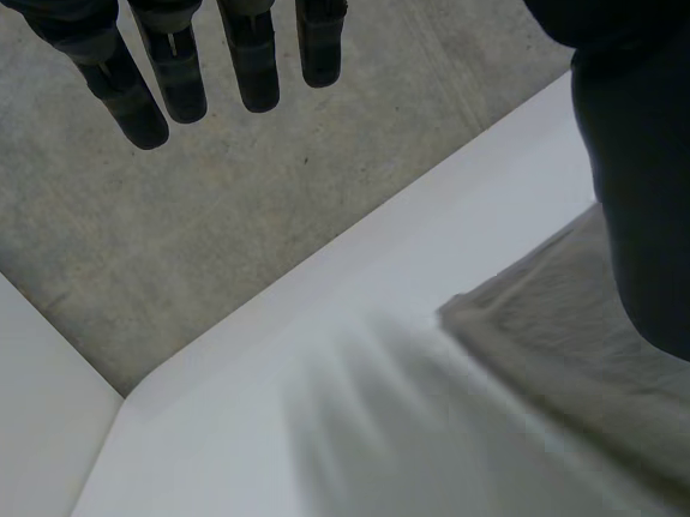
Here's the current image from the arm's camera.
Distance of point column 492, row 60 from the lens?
Close to 598 mm.
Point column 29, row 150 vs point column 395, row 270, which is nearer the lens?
Looks like point column 395, row 270.
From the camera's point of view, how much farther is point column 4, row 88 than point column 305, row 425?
Point column 4, row 88 is farther by 214 mm.
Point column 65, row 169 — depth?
I'd say 519 mm.
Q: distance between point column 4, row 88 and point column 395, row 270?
About 457 mm.
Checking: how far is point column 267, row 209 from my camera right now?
The depth is 576 mm.
